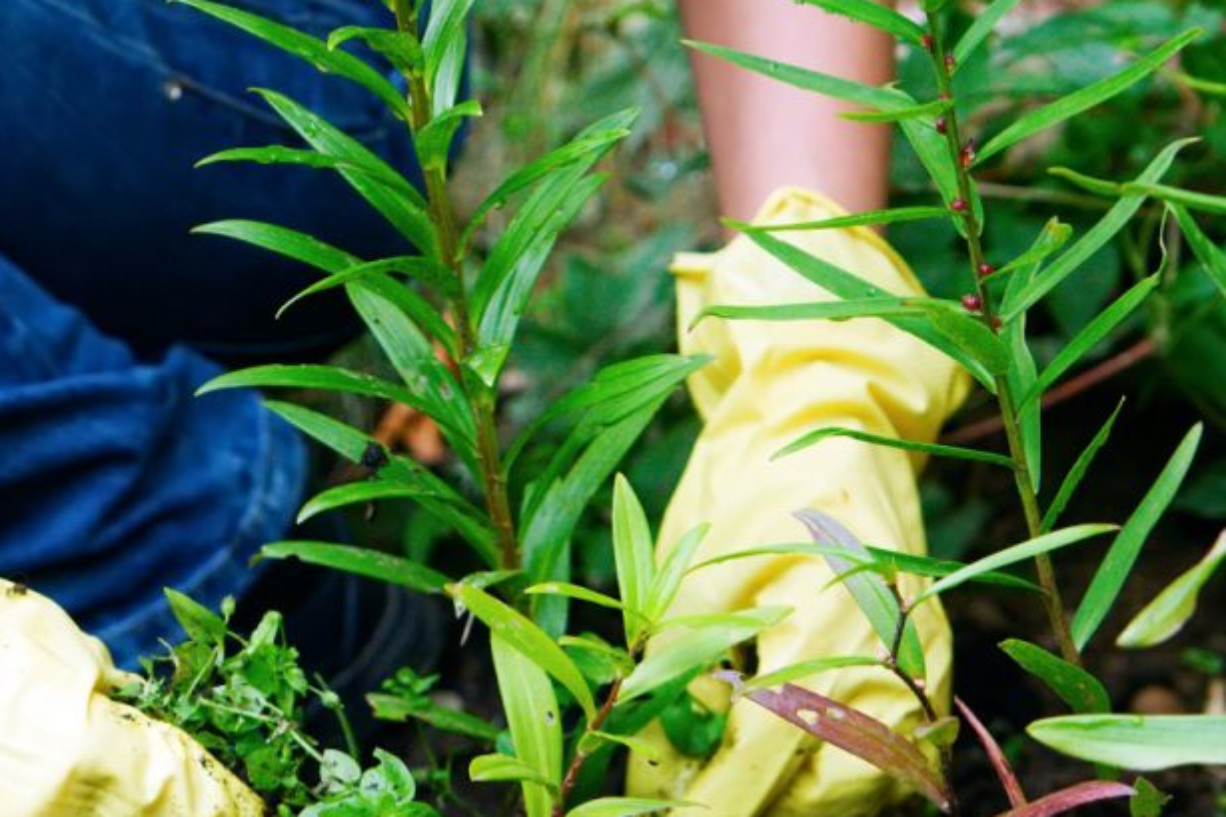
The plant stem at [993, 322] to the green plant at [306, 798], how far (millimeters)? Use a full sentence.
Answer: In the real scene, the plant stem at [993, 322] and the green plant at [306, 798] are separated by 247mm, point to point.
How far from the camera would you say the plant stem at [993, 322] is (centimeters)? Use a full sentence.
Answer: In this image, the depth of the plant stem at [993, 322] is roughly 81.4cm.
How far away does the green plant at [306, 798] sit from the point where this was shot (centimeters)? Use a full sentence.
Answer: The green plant at [306, 798] is at a depth of 88.9cm.
